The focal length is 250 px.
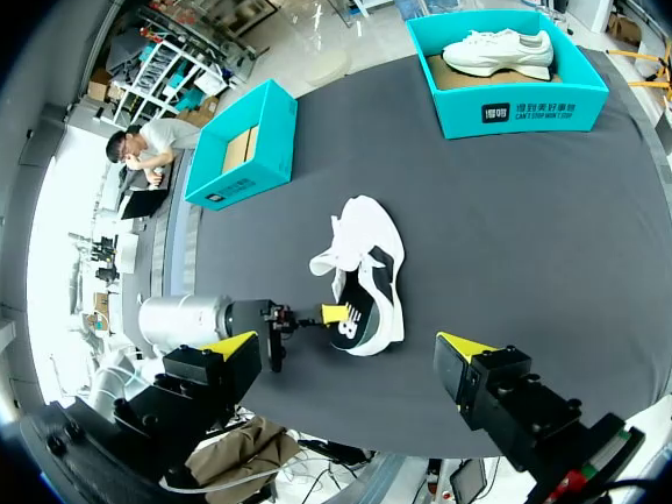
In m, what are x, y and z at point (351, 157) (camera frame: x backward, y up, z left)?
(-0.538, 0.219, -0.035)

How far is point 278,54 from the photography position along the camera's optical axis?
2.35 meters

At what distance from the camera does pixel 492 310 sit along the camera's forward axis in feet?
1.14

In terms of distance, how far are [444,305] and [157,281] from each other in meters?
1.37

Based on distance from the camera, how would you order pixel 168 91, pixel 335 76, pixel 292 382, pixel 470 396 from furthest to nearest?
pixel 168 91 > pixel 335 76 > pixel 292 382 > pixel 470 396

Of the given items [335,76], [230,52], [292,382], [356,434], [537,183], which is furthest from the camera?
[230,52]

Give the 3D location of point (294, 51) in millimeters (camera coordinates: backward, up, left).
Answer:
(-2166, 2377, 532)

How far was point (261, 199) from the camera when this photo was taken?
67.7cm

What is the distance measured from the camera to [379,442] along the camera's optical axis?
1.313ft

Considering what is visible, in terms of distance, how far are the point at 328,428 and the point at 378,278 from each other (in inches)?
15.35

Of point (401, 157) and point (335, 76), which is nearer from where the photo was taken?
point (401, 157)

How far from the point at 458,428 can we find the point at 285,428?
1522 millimetres

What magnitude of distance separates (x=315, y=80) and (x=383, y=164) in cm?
111.1

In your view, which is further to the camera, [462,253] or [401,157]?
[401,157]

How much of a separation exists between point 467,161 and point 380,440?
1.974 feet

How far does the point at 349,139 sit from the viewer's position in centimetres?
55.1

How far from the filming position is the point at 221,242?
2.464ft

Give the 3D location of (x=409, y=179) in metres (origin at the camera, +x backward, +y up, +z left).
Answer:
(-0.460, 0.145, -0.147)

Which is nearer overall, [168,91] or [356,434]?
[356,434]

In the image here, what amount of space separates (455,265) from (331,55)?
1.50m

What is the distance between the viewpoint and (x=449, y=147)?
0.42 metres

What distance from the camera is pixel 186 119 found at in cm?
268.8

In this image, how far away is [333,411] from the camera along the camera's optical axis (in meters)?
0.47
